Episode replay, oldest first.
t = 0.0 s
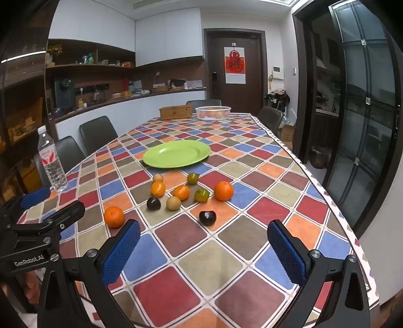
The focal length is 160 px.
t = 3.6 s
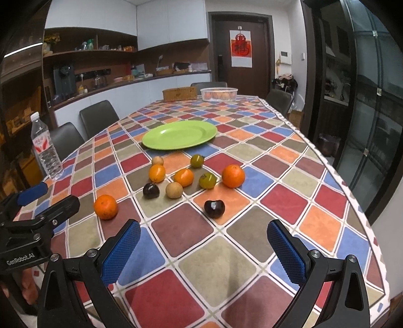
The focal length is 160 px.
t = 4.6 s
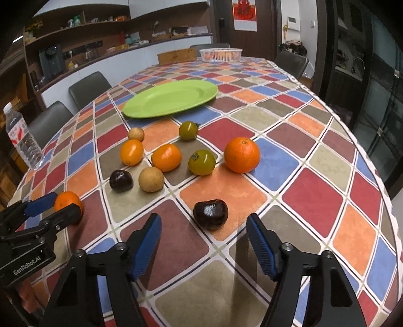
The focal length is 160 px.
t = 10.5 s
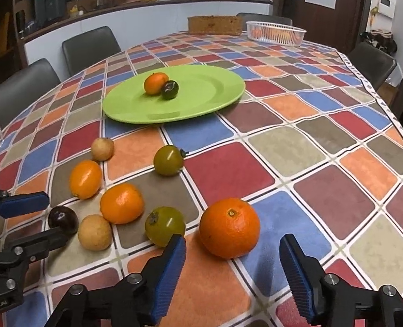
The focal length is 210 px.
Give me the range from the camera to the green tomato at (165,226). 12.8 cm
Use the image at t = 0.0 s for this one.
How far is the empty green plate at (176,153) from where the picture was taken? 52.1 cm
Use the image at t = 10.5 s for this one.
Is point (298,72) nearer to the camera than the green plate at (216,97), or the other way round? the green plate at (216,97)
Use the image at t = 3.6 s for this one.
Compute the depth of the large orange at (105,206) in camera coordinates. 19.9 cm
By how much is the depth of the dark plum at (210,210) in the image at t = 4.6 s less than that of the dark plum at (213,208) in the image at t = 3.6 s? 8.3 cm
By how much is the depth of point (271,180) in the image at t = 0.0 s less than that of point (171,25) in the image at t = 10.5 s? 135.5 cm
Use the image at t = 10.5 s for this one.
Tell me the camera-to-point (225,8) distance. 157.9 cm
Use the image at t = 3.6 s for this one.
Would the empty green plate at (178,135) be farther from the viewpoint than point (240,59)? no
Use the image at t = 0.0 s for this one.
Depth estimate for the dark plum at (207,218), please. 24.4 cm
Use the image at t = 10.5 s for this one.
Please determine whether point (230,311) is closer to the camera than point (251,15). yes
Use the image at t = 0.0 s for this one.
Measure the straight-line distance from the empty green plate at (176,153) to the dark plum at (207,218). 32.6 cm
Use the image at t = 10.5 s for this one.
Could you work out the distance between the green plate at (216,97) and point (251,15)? 118.3 cm
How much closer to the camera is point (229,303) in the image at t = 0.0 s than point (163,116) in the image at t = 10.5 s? 10.4 cm
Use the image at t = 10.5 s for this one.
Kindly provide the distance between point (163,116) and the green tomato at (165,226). 14.9 cm
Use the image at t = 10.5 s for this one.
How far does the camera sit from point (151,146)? 22.8 cm
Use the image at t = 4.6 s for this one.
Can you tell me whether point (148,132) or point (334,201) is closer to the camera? point (334,201)
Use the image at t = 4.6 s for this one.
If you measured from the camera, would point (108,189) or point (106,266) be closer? point (106,266)
